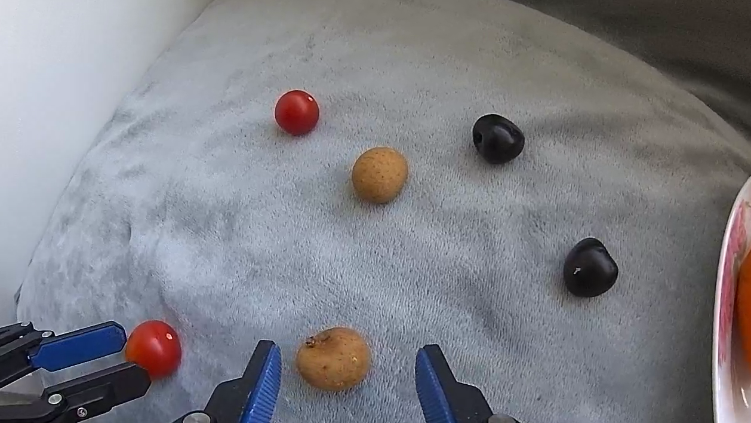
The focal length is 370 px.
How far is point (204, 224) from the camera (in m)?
0.20
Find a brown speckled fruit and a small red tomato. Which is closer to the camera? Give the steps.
Brown speckled fruit: pixel (334, 360), depth: about 13.8 cm
Small red tomato: pixel (297, 109), depth: about 19.0 cm
Comparison: 13.8 < 19.0
Closer: brown speckled fruit
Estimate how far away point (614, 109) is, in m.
0.15
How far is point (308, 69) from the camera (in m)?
0.22
